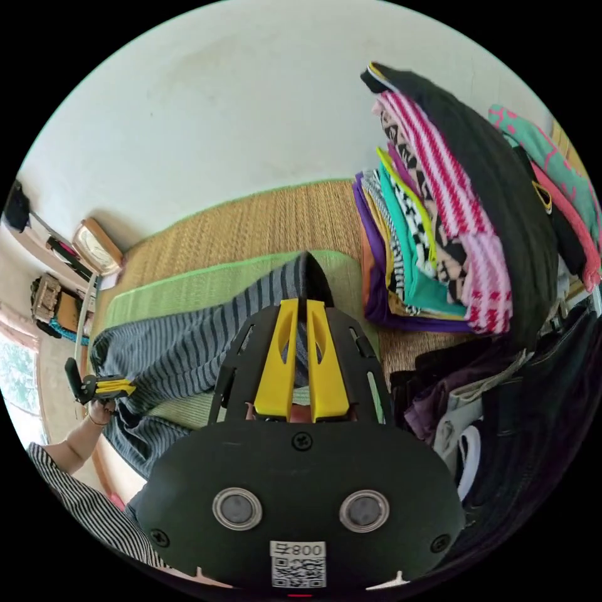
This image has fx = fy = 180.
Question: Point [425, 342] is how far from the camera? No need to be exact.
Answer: Somewhere near 0.26 meters.

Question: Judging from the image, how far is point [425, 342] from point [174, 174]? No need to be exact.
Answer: approx 0.73 meters

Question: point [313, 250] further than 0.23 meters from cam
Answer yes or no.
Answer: Yes

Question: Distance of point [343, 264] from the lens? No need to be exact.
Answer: Somewhere near 0.33 meters.

